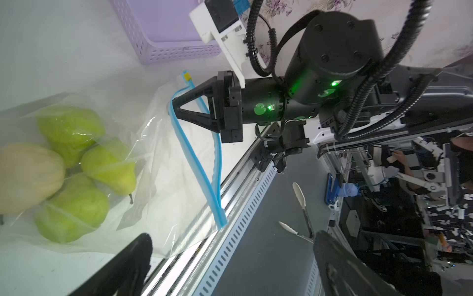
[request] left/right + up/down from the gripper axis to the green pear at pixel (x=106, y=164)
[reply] Left by 195 mm / down by 50 mm.
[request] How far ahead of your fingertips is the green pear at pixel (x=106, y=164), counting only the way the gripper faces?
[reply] Roughly 151 mm.
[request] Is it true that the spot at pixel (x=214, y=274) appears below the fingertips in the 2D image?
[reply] Yes.
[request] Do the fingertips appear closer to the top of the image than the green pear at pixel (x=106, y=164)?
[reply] No.
